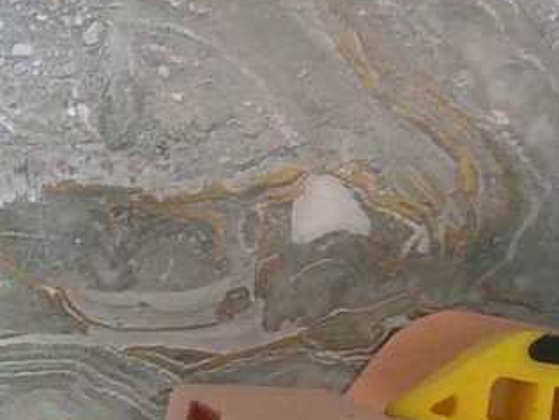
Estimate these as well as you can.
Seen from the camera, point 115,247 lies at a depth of 174 mm.
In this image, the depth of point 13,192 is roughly 169 mm.
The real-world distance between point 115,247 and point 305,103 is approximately 59 mm.
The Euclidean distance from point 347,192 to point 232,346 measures 50 mm.
